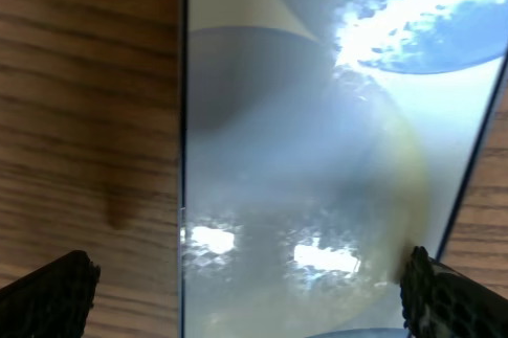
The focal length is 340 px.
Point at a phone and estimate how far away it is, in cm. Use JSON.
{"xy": [349, 55], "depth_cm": 7.8}
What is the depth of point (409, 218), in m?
0.092
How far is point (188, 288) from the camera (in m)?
0.107
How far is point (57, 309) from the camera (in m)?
0.080
